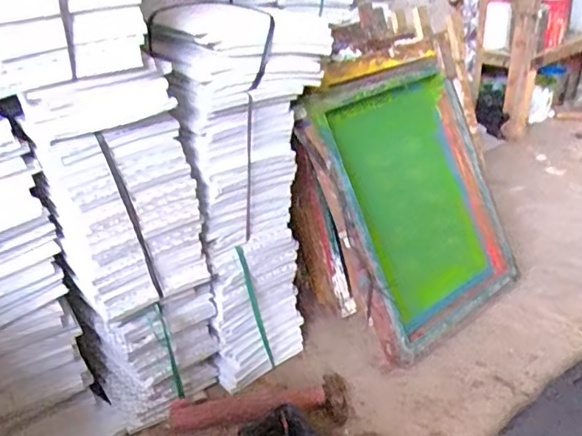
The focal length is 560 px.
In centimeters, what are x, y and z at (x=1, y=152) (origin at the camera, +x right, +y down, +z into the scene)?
(-33.9, -7.7, 65.1)

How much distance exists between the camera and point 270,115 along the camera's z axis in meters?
0.767

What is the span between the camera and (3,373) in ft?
2.414

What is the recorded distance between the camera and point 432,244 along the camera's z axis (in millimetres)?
977

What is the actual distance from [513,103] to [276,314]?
0.949 meters

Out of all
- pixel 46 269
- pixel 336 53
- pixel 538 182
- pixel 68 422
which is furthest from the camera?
pixel 538 182

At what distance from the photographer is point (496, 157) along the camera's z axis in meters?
1.426

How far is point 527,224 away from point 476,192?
191mm

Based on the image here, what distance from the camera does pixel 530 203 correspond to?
4.017ft

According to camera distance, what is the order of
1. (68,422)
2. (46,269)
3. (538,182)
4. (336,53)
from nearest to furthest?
(46,269) → (68,422) → (336,53) → (538,182)

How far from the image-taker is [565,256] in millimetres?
1064

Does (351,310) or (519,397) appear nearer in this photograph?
(519,397)

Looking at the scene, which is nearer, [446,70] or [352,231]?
[352,231]

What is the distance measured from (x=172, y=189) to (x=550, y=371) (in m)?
0.647

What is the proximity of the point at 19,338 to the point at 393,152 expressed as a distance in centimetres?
63.6

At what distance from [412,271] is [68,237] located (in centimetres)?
54.8

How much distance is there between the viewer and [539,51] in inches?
55.35

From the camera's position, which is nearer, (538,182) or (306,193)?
(306,193)

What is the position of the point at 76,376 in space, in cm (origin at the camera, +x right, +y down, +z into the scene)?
(-31.4, 23.3, 81.8)

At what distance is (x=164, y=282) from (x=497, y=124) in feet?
3.596

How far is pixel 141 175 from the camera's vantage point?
68.4 centimetres

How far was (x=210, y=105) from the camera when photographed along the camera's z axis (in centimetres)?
69.6

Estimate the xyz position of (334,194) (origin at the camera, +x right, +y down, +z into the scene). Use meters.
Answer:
(0.066, -0.037, 0.853)
